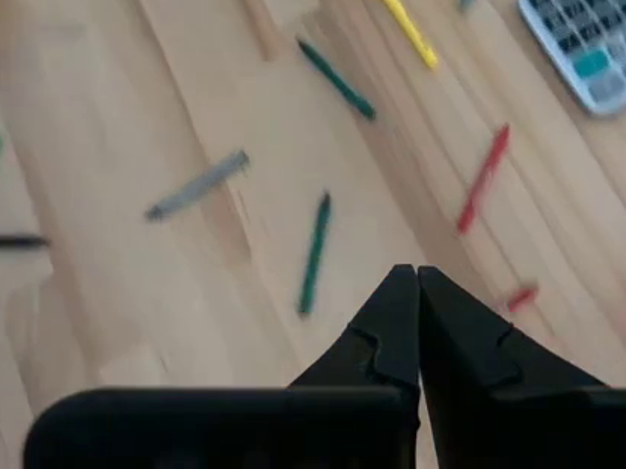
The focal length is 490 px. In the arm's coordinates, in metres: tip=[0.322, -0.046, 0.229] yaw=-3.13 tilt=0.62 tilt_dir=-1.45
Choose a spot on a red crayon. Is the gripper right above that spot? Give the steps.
Red crayon: pixel (500, 145)
Where the gripper would land: (416, 315)
Gap right in the picture ≈ 0.063 m
Gap up in the picture ≈ 0.121 m
Picture right, in the arm's axes = (cos(yaw), sin(yaw)) = (cos(-3.13), sin(-3.13)) = (-1.000, -0.012)
Picture up, in the arm's axes = (-sin(yaw), cos(yaw)) = (0.012, -1.000)
Move = gap right * picture right + gap up * picture up = 0.063 * (-1.000, -0.012) + 0.121 * (0.012, -1.000) = (-0.062, -0.122) m
Goal = tip + move = (0.322, -0.046) + (-0.062, -0.122) = (0.260, -0.168) m
Length of the move = sqrt((-0.062)^2 + (-0.122)^2) = 0.137 m
Lined up (within 0.02 m)? 0.137 >= 0.02, so no
